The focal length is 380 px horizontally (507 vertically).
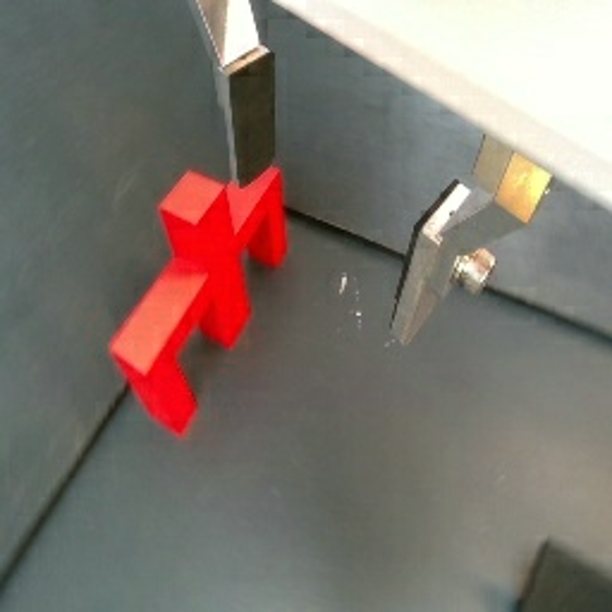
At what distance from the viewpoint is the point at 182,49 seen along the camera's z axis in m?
0.349

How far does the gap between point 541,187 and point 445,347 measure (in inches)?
8.39

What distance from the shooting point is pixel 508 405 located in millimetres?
264

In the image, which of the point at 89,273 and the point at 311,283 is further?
the point at 311,283

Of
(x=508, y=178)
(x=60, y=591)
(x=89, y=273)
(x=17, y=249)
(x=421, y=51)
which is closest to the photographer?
(x=421, y=51)

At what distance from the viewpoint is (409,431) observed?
0.259 meters

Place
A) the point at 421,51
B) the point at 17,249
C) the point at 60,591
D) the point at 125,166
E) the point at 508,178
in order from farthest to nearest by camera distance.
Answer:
1. the point at 125,166
2. the point at 17,249
3. the point at 60,591
4. the point at 508,178
5. the point at 421,51

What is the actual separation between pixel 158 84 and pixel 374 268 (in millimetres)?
226

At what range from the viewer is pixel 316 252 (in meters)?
0.344

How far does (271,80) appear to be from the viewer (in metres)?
0.159

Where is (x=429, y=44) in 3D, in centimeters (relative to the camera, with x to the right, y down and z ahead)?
(2.3, -3.6, 6.7)

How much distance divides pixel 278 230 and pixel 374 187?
0.295 ft

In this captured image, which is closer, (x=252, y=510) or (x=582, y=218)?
(x=252, y=510)

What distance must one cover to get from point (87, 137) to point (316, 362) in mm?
219

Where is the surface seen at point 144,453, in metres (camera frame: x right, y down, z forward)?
(-0.109, 0.076, 0.263)

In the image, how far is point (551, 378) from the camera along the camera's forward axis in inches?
10.68

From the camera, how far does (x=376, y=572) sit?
219 mm

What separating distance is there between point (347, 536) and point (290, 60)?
1.016 ft

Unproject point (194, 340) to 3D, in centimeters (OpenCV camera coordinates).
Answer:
(-8.5, 2.0, 30.5)

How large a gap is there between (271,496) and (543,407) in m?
0.196

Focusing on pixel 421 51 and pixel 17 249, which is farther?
pixel 17 249

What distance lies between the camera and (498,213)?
98 mm

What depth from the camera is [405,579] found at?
21.7cm
